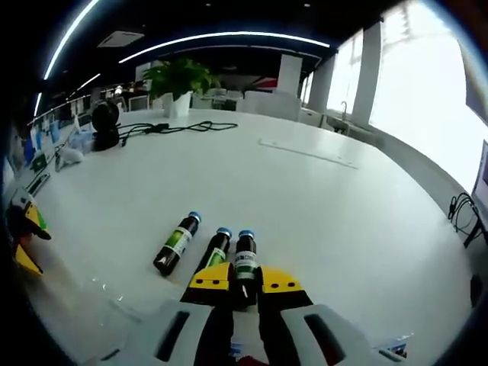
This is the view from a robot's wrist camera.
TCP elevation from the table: 0.016 m
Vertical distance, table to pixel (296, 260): 0.000 m
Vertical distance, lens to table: 0.130 m
